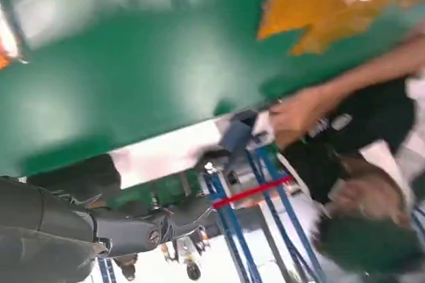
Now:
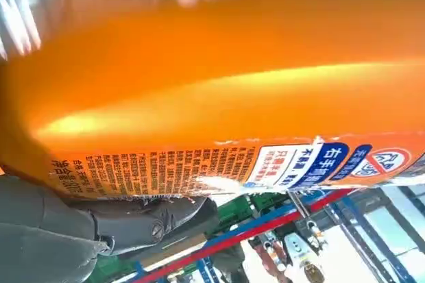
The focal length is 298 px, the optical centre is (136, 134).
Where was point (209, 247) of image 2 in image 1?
hidden
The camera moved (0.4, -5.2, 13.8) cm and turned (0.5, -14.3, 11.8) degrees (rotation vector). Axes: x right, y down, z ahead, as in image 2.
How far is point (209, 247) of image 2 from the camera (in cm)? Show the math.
Same point in image 1: hidden, so can't triangulate
Depth by eye ≈ 207.9 cm
